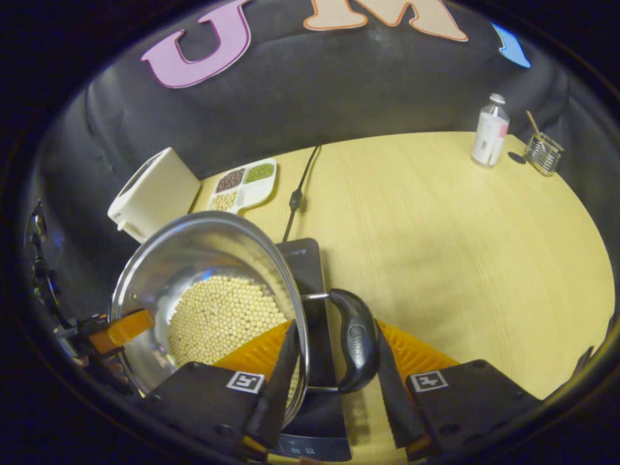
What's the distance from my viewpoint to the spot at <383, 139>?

44.5 cm

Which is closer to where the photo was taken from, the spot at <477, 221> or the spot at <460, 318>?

the spot at <460, 318>

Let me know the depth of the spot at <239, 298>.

20.3 cm

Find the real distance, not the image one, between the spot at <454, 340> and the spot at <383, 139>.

49.5 cm

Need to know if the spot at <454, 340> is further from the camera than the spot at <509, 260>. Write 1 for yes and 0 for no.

0

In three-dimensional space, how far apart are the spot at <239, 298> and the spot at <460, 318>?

25.4 cm

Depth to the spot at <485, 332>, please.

15.0 cm

